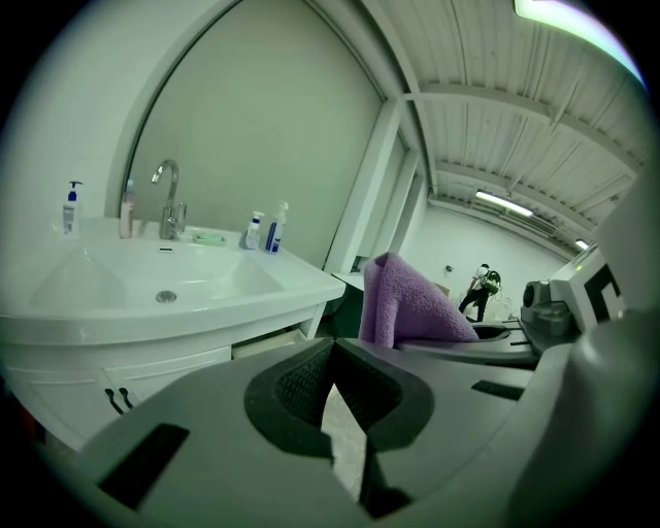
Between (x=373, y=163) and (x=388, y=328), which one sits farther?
(x=373, y=163)

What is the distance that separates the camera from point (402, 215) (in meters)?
2.842

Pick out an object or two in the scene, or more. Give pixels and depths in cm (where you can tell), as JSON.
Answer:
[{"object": "towel", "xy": [413, 305], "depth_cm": 11.7}, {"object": "sink", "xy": [155, 278]}]

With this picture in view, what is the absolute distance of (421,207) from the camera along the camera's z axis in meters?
3.134

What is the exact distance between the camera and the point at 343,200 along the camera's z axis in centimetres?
143.6

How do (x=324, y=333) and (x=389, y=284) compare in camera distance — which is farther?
(x=324, y=333)

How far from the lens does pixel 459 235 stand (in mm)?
3352

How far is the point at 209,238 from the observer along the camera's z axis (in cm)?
48.2

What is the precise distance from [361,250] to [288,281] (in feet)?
5.710

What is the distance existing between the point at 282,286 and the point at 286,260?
0.231m

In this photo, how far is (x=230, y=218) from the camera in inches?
29.60

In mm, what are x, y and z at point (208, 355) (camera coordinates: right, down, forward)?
(-269, 204, 257)

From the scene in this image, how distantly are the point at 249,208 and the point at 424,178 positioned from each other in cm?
323.6

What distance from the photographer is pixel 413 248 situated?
3.992 m

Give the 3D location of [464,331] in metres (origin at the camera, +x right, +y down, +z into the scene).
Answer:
(0.106, 0.056, 0.096)

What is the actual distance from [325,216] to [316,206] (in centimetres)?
14.7

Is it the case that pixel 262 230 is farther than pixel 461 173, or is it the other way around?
pixel 461 173

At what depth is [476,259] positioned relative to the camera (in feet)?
10.241
